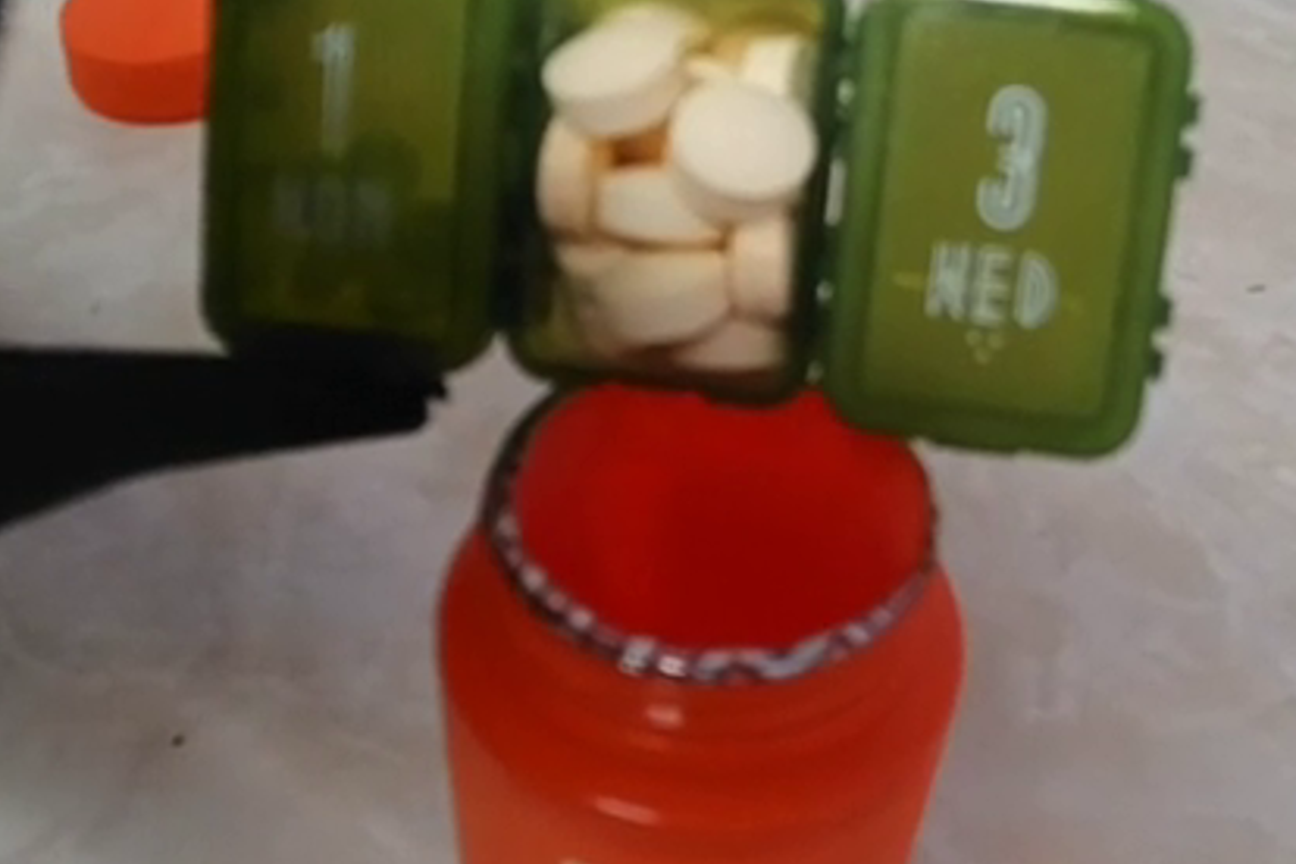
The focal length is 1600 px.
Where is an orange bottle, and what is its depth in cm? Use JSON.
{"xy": [702, 624], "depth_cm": 13.6}
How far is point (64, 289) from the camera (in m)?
0.305
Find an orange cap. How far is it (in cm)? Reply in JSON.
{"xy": [139, 20], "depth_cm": 34.0}
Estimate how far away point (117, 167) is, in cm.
33.3
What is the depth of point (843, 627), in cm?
13.7
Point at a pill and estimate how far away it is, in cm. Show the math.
Pixel: (743, 145)
Opposite edges: (671, 151), (815, 151)
Size in the image = 815 - 671 = 144 px
Actual size: about 1.2 cm
Depth = focal length * actual size / size in the image = 1600 * 1.2 / 144 = 13.3 cm
